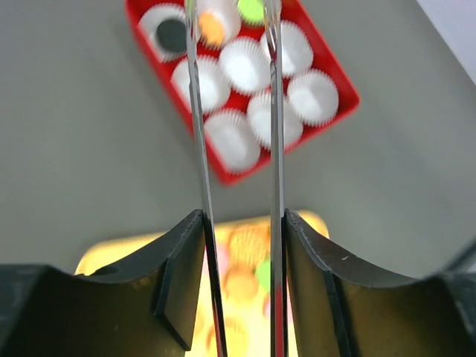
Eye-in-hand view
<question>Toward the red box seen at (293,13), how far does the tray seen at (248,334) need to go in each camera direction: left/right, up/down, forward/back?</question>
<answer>6 cm to the right, 41 cm up, 4 cm forward</answer>
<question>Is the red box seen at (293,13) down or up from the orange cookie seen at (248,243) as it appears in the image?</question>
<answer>up</answer>
